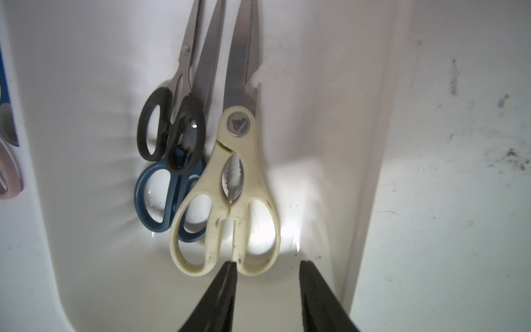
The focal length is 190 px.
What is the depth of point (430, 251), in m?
0.144
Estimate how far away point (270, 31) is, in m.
0.123
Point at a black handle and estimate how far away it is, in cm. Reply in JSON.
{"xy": [161, 97], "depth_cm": 13.4}
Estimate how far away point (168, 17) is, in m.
0.130
